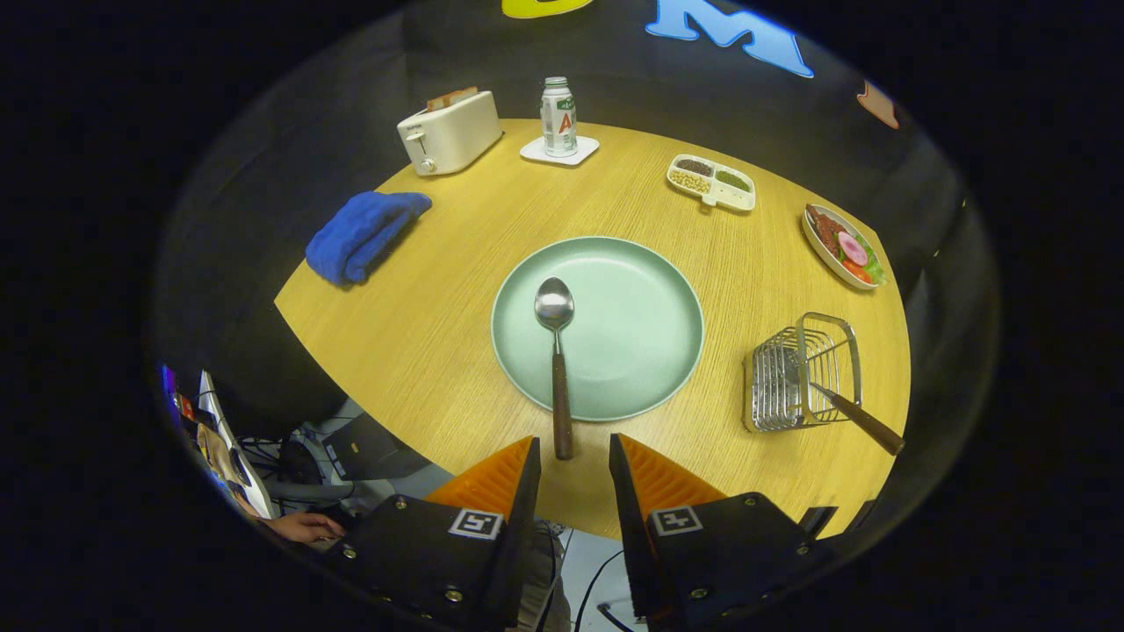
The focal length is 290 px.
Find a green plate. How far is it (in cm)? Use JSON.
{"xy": [634, 330], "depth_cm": 28.4}
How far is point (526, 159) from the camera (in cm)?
46.7
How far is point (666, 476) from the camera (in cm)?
9.8
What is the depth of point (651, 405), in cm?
22.5
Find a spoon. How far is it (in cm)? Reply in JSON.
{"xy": [551, 299], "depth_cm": 29.1}
